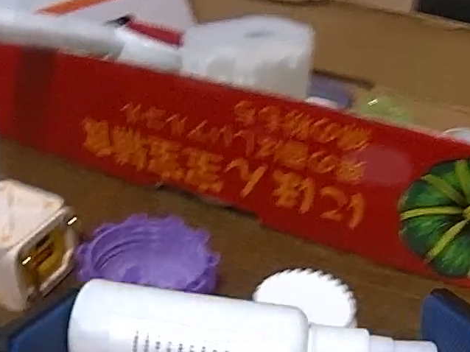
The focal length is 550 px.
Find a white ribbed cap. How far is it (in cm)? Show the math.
Position in the image: (306, 292)
Endpoints: (267, 277), (356, 313)
Size in the image = sqrt((356 - 267)^2 + (313 - 277)^2) = 96 px
Physical size ≈ 3.7 cm
Distance from the camera = focal length * physical size / size in the image = 550 * 3.7 / 96 = 21.2 cm
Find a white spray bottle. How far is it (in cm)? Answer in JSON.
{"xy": [211, 344], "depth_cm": 11.6}
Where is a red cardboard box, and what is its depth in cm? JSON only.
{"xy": [255, 149], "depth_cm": 24.4}
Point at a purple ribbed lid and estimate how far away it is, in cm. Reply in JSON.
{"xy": [148, 252], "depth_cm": 21.0}
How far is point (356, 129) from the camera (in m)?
0.217
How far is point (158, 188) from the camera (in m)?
0.285
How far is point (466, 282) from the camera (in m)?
0.227
